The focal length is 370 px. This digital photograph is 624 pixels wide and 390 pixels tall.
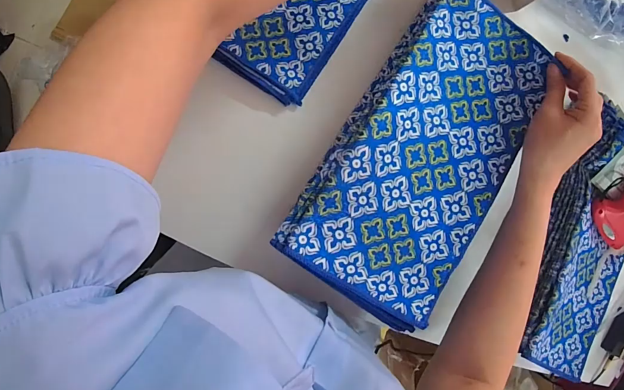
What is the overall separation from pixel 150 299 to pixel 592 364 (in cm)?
67.5

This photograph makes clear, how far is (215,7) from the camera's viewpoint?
0.18 metres

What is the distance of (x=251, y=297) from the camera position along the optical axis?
234 millimetres

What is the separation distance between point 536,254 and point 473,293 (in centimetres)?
7.1

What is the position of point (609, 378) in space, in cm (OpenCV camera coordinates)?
(54.3, 34.5, 43.9)

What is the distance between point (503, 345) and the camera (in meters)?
0.28

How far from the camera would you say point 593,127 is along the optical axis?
239mm

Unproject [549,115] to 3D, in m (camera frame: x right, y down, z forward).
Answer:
(0.202, -0.065, 0.259)

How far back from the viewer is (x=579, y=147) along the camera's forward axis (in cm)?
25.0

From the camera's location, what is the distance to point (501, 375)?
28.3 centimetres

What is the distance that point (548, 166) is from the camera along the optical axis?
0.26 m

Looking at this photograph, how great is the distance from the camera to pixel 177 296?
6.53 inches

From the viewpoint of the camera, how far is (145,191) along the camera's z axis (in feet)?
0.49

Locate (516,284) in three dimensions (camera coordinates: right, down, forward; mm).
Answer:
(181, 81, 282)
